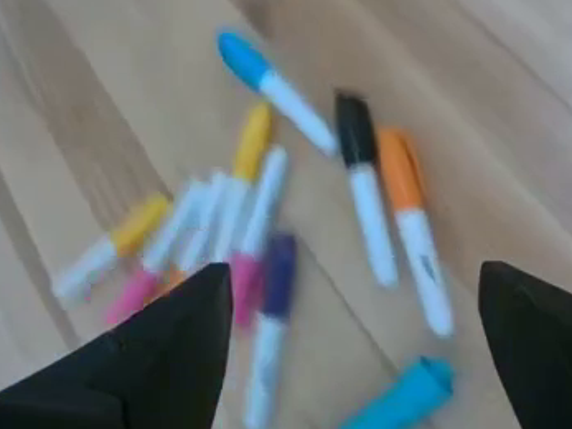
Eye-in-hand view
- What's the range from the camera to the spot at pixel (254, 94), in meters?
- about 0.266 m
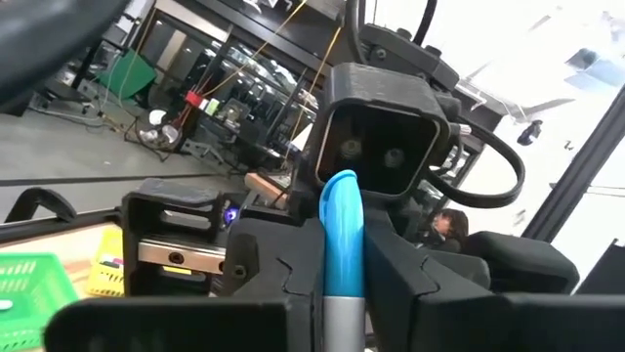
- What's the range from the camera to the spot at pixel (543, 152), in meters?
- about 4.015 m
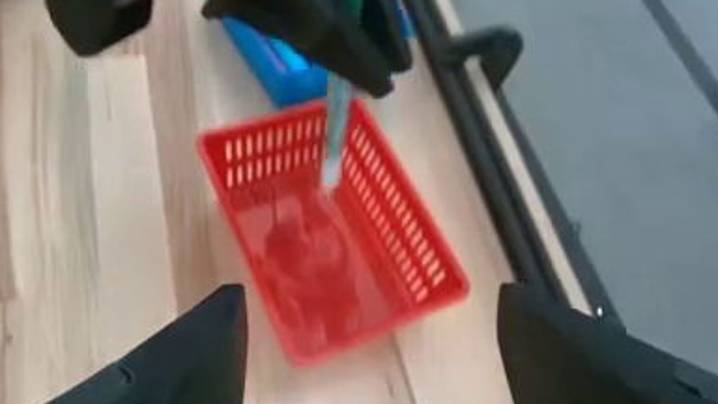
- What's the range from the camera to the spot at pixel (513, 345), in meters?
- about 0.101 m
